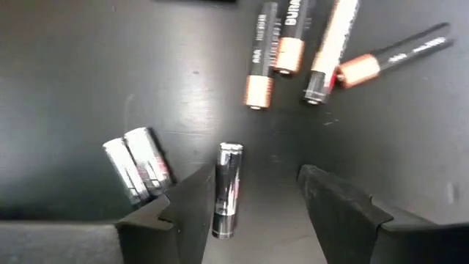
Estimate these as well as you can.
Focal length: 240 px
Looking across the image horizontally, which side of the small dark battery at <327, 57> are the gripper fingers on?
Answer:
left
Does the black-and-copper Duracell battery at <365, 67> have to be shifted right or left in the frame to come in line with the gripper?
Answer:
left
